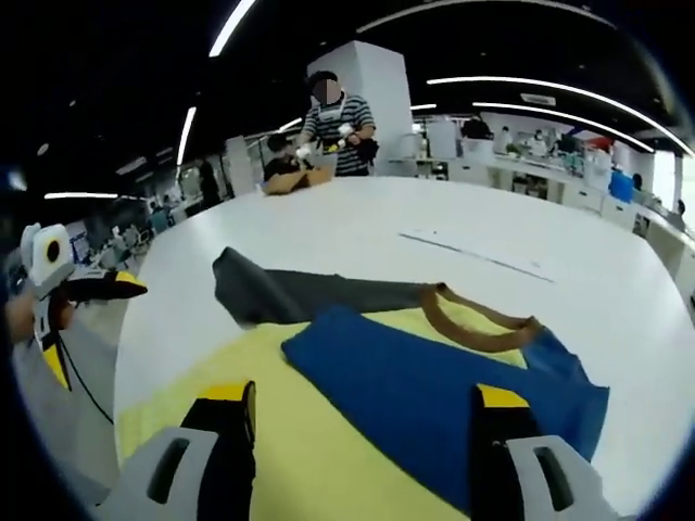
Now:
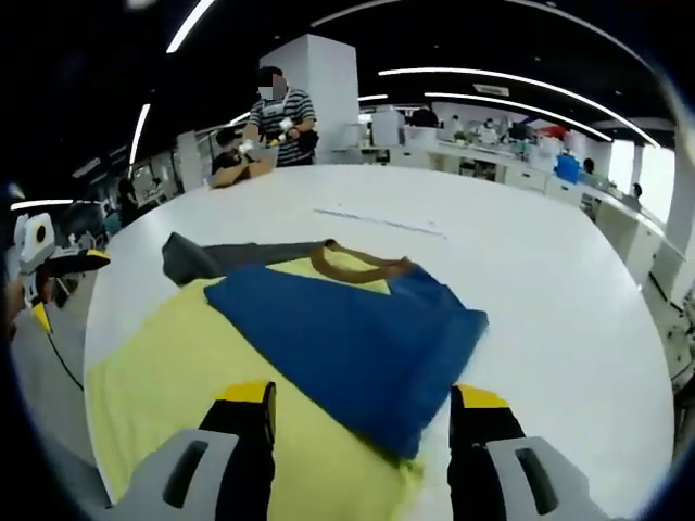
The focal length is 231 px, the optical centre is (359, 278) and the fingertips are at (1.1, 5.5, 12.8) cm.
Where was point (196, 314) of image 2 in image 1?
[269, 371]
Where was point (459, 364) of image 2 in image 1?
[590, 450]
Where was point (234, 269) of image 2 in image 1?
[320, 315]
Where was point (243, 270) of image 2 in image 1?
[335, 318]
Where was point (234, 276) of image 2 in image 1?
[321, 325]
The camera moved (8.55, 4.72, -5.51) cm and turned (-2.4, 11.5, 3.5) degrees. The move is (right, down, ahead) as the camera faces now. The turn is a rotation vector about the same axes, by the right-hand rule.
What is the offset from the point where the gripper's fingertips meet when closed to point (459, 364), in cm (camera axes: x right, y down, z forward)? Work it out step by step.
Match in image 1: (590, 450)
Lens distortion: too large to triangulate
Depth by eye ≈ 15.3 cm
Right of the camera ≈ 7.6 cm
Down from the camera ≈ 6.4 cm
From the fingertips = (right, down, depth) − fingertips = (7.6, 6.4, 15.3) − (1.1, 5.5, 12.8) = (6.5, 0.9, 2.5) cm
Between the fingers? no
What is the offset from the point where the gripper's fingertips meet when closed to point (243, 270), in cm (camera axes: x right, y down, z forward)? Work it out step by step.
Match in image 1: (335, 318)
Lens distortion: too large to triangulate
Depth by eye ≈ 26.8 cm
Right of the camera ≈ -14.7 cm
Down from the camera ≈ -1.0 cm
From the fingertips = (right, down, depth) − fingertips = (-14.7, -1.0, 26.8) − (1.1, 5.5, 12.8) = (-15.8, -6.5, 14.0) cm
Between the fingers? no
